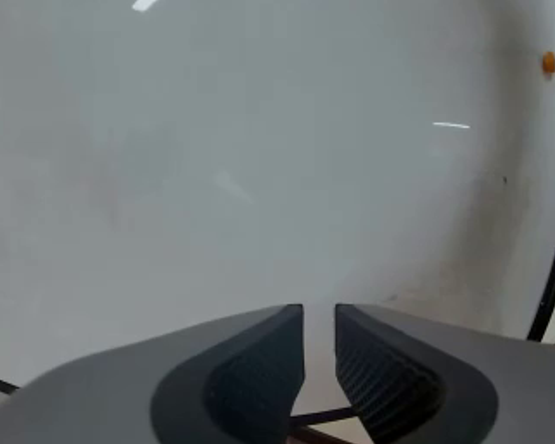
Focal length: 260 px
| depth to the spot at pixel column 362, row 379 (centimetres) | 9.2 |
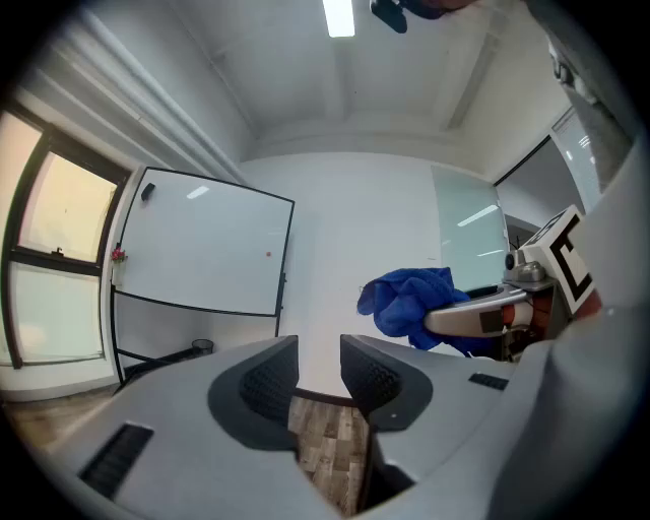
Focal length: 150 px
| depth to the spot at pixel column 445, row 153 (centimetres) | 140.3 |
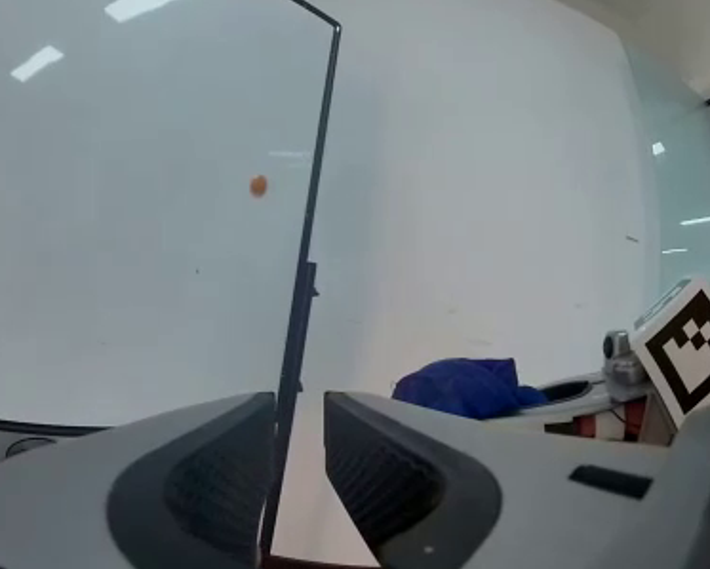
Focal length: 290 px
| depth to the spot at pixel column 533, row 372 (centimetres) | 88.3 |
